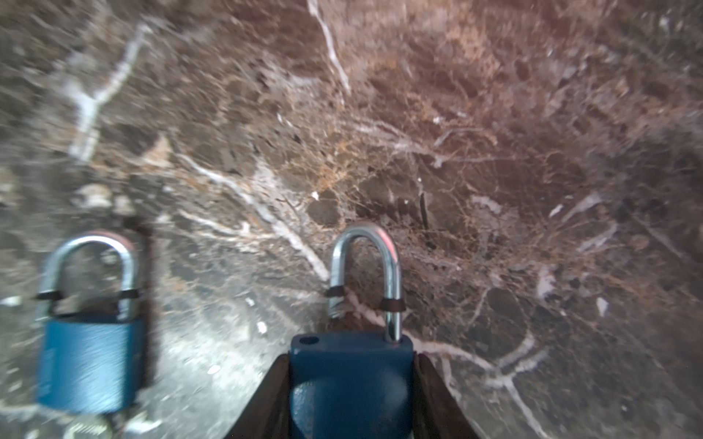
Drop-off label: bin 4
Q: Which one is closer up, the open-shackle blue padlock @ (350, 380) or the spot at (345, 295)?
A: open-shackle blue padlock @ (350, 380)
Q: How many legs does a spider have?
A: A spider has eight legs.
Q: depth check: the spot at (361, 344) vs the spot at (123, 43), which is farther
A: spot at (123, 43)
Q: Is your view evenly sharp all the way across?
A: No, some parts look blurry, such as the left side.
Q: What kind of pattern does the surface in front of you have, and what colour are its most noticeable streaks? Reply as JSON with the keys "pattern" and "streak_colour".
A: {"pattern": "marbled", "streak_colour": "white"}
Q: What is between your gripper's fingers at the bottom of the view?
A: A blue padlock
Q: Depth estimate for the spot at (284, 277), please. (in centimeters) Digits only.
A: 12.0
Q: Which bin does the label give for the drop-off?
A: Bin 4
